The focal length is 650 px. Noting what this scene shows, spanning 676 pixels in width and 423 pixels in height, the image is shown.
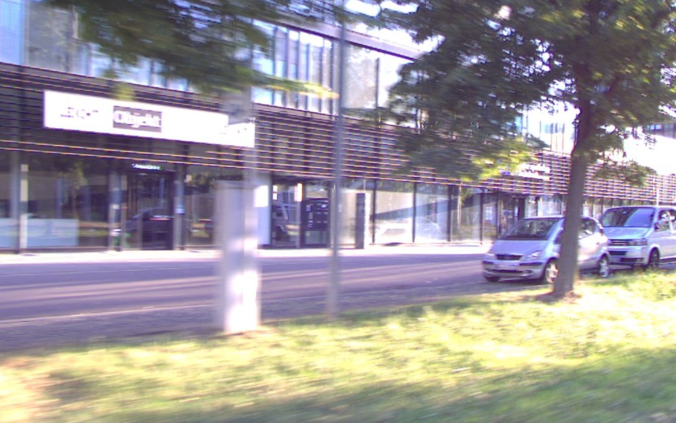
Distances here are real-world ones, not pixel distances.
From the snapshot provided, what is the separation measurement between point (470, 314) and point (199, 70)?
17.5 feet

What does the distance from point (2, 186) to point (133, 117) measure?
541 cm

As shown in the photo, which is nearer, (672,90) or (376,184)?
(672,90)

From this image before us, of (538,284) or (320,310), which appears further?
(538,284)

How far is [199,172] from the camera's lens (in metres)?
24.9

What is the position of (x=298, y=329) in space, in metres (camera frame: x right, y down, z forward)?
(-0.48, 1.38, 7.89)

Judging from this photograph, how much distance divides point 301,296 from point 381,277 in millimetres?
4139

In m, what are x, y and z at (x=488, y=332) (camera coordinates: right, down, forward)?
(1.88, 1.46, 8.23)

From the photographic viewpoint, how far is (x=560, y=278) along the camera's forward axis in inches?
459

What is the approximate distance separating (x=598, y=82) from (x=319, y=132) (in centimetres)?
1415

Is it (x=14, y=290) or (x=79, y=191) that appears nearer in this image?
(x=14, y=290)

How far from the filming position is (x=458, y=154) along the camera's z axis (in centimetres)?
900

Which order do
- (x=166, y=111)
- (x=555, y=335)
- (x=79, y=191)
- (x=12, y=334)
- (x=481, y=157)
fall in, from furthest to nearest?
(x=79, y=191) > (x=166, y=111) > (x=481, y=157) > (x=555, y=335) > (x=12, y=334)

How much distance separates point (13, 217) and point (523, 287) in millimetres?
13660

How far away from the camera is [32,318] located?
28.5ft

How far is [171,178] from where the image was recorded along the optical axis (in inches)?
834

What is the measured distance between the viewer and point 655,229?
18.6 metres

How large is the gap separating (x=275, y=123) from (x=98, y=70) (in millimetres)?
17811

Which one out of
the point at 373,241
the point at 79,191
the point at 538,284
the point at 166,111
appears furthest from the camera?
the point at 79,191

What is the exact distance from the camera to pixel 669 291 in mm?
12806

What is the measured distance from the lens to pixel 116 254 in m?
18.4

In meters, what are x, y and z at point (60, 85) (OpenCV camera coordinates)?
(-7.90, -3.44, 18.28)

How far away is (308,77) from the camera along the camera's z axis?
5.68 meters
